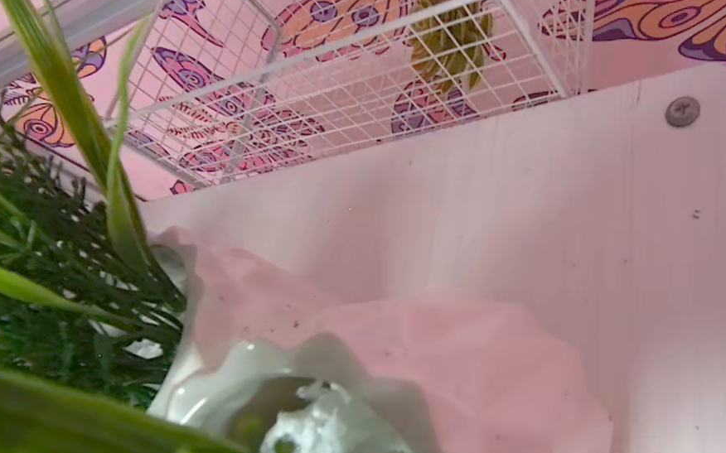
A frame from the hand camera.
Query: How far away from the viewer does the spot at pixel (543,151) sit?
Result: In camera coordinates, the spot at pixel (543,151) has a depth of 22.4 centimetres.
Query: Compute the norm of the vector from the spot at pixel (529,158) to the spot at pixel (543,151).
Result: distance from the spot at pixel (529,158) to the spot at pixel (543,151) is roughly 0.7 centimetres
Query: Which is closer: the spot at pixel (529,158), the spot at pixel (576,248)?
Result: Comparing the spot at pixel (529,158) with the spot at pixel (576,248), the nearer to the camera is the spot at pixel (576,248).
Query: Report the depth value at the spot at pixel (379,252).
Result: The spot at pixel (379,252) lies at roughly 26.0 centimetres from the camera.
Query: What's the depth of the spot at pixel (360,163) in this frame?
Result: The z-distance from the camera to the spot at pixel (360,163) is 29.8 centimetres.
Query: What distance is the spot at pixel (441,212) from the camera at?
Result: The range from the camera to the spot at pixel (441,212) is 24.6 centimetres.
